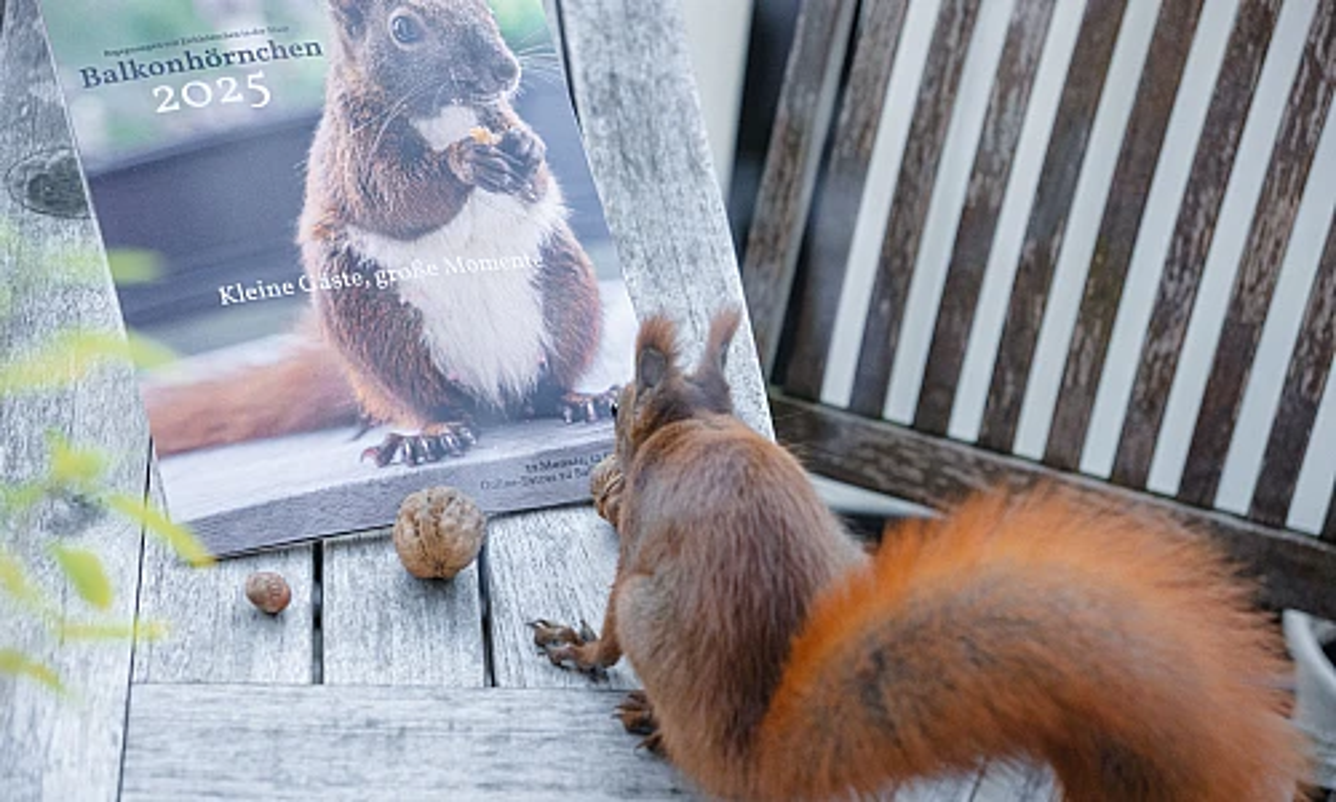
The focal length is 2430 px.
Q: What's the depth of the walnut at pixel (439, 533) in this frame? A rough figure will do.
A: The walnut at pixel (439, 533) sits about 97cm away.
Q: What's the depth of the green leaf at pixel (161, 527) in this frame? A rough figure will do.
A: The green leaf at pixel (161, 527) sits about 65cm away.
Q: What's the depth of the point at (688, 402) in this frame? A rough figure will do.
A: The point at (688, 402) sits about 97cm away.
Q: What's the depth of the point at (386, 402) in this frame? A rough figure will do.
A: The point at (386, 402) sits about 104cm away.
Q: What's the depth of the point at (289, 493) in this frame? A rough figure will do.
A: The point at (289, 493) sits about 101cm away.
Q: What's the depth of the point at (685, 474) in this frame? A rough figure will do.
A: The point at (685, 474) sits about 91cm away.
